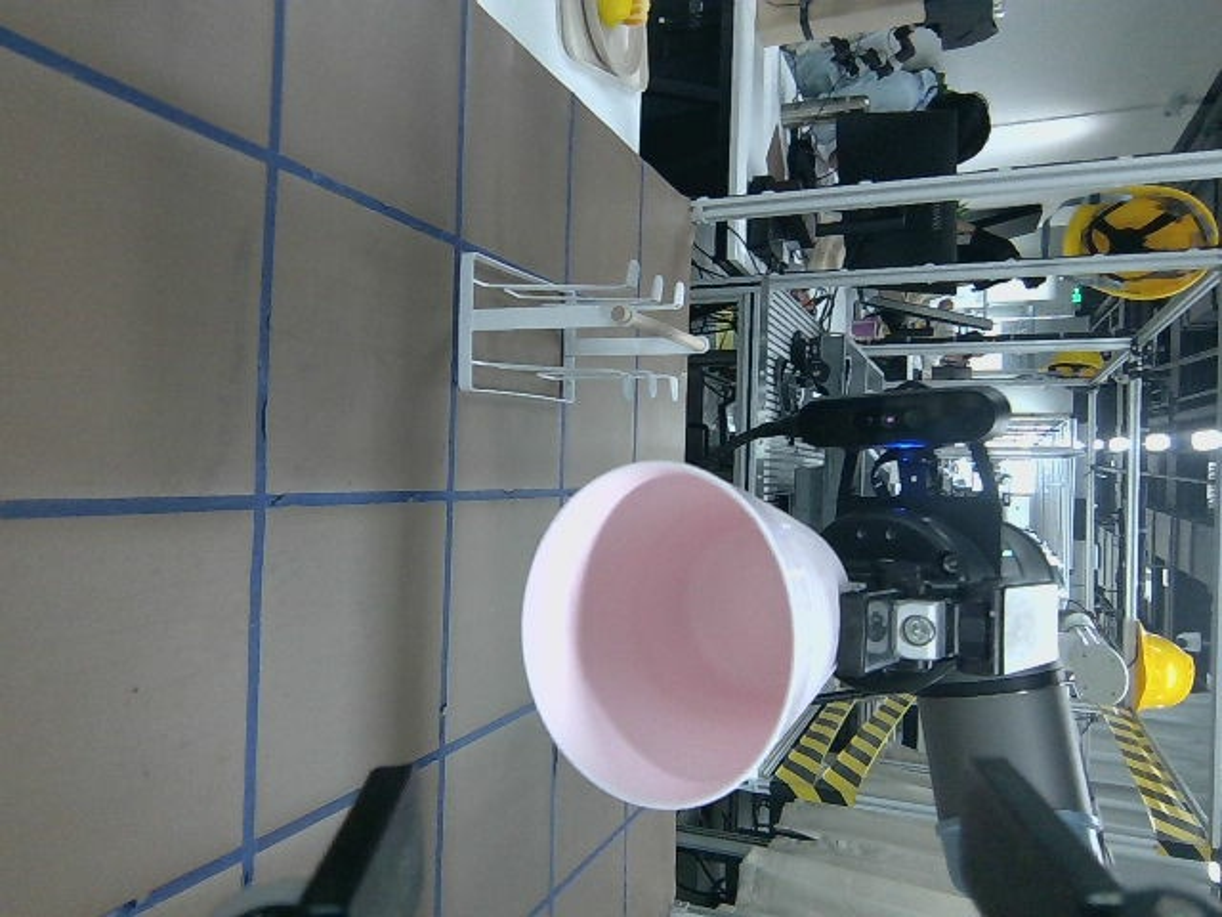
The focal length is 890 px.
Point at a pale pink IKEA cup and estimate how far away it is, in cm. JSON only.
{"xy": [680, 610], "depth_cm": 35.5}
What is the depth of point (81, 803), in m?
0.517
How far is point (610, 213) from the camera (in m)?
1.219
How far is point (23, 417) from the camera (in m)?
0.485
